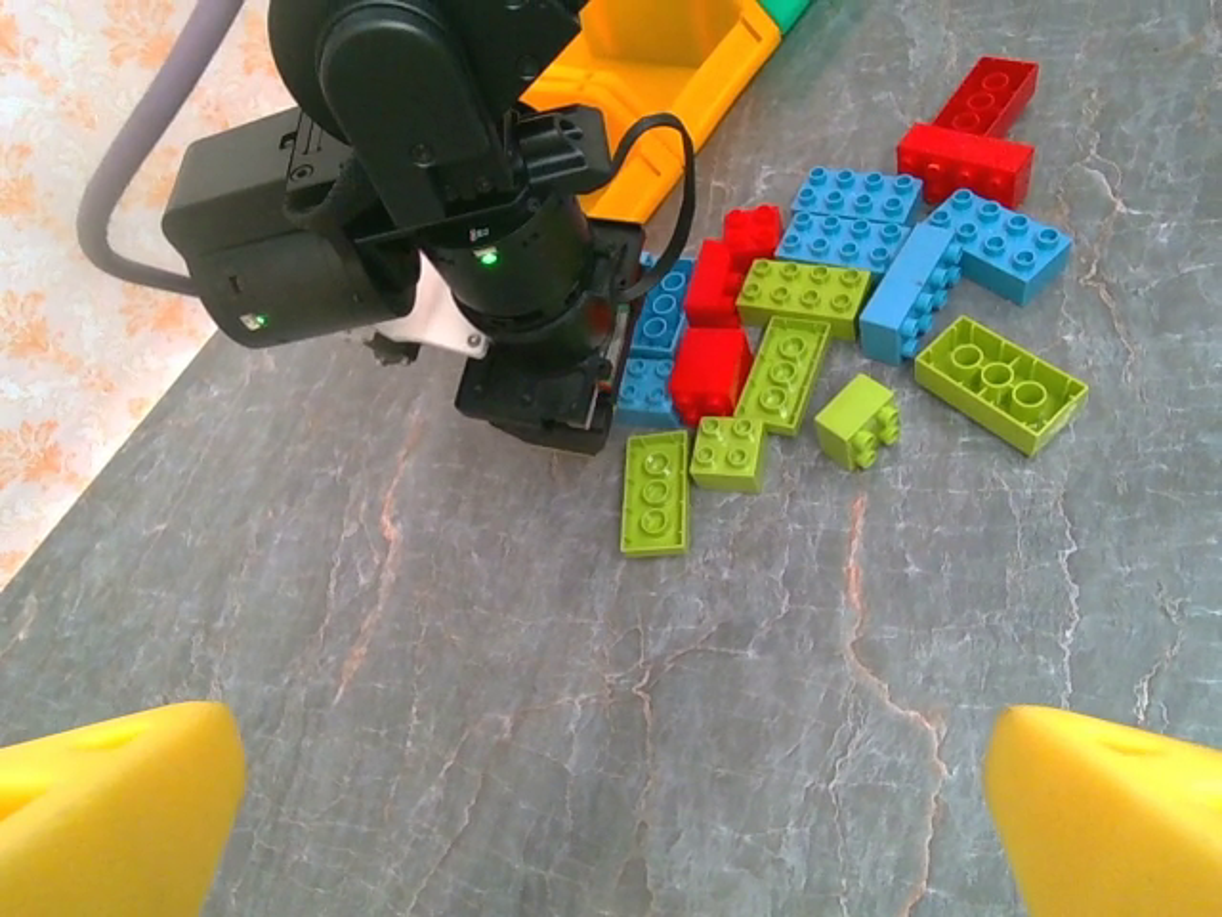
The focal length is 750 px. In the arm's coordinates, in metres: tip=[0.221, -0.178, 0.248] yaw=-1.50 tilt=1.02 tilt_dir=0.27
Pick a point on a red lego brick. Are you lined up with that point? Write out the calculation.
Red lego brick: at (951, 161)
Where the gripper would land if it went straight down: (814, 851)
Gap right in the picture ≈ 0.116 m
Gap up in the picture ≈ 0.313 m
Picture right, in the arm's axes = (cos(yaw), sin(yaw)) = (cos(-1.50), sin(-1.50)) = (0.071, -0.997)
Picture up, in the arm's axes = (-sin(yaw), cos(yaw)) = (0.997, 0.071)
Move = gap right · picture right + gap up · picture up = 0.116 · (0.071, -0.997) + 0.313 · (0.997, 0.071) = (0.320, -0.093) m
New position = tip + move = (0.221, -0.178) + (0.320, -0.093) = (0.541, -0.271) m
Length of the move = √(0.320² + (-0.093)²) = 0.333 m
Lined up (within 0.02 m)? 0.333 ≥ 0.02, so no
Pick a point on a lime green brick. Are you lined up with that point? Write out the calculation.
Lime green brick: at (982, 373)
Where the gripper would land if it went straight down: (814, 851)
Gap right in the picture ≈ 0.101 m
Gap up in the picture ≈ 0.186 m
Picture right, in the arm's axes = (cos(yaw), sin(yaw)) = (cos(-1.50), sin(-1.50)) = (0.071, -0.997)
Picture up, in the arm's axes = (-sin(yaw), cos(yaw)) = (0.997, 0.071)
Move = gap right · picture right + gap up · picture up = 0.101 · (0.071, -0.997) + 0.186 · (0.997, 0.071) = (0.193, -0.087) m
New position = tip + move = (0.221, -0.178) + (0.193, -0.087) = (0.414, -0.265) m
Length of the move = √(0.193² + (-0.087)²) = 0.212 m
Lined up (within 0.02 m)? 0.212 ≥ 0.02, so no
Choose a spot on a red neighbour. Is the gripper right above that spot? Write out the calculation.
Red neighbour: at (995, 94)
Where the gripper would land if it went straight down: (814, 851)
Gap right in the picture ≈ 0.151 m
Gap up in the picture ≈ 0.364 m
Picture right, in the arm's axes = (cos(yaw), sin(yaw)) = (cos(-1.50), sin(-1.50)) = (0.071, -0.997)
Picture up, in the arm's axes = (-sin(yaw), cos(yaw)) = (0.997, 0.071)
Move = gap right · picture right + gap up · picture up = 0.151 · (0.071, -0.997) + 0.364 · (0.997, 0.071) = (0.374, -0.125) m
New position = tip + move = (0.221, -0.178) + (0.374, -0.125) = (0.595, -0.303) m
Length of the move = √(0.374² + (-0.125)²) = 0.394 m
Lined up (within 0.02 m)? 0.394 ≥ 0.02, so no
